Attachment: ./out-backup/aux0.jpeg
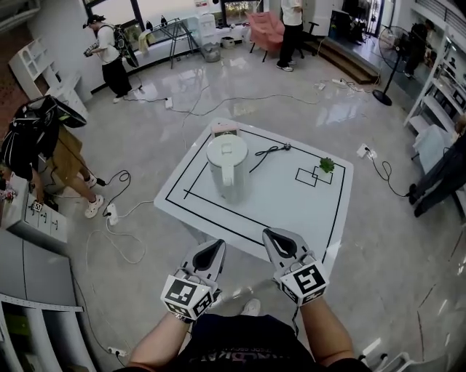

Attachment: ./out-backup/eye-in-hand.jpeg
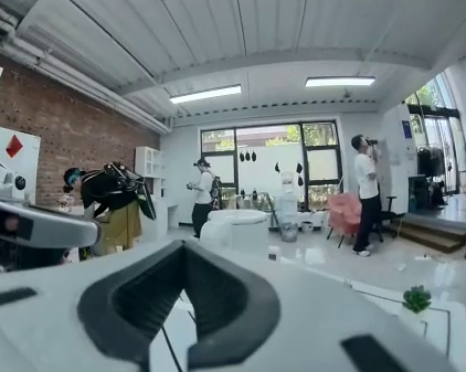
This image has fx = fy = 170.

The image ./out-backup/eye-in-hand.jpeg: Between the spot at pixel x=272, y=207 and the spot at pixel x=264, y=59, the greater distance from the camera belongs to the spot at pixel x=272, y=207.
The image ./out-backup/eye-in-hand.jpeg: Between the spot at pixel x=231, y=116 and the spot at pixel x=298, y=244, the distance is 3.09 metres.
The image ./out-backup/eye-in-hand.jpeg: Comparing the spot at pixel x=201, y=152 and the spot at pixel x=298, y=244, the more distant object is the spot at pixel x=201, y=152.
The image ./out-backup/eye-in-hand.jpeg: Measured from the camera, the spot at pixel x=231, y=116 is 3.88 metres away.
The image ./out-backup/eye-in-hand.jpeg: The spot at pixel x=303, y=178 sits 4.09 metres from the camera.
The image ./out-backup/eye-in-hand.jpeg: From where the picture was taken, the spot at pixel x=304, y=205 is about 4.10 metres away.
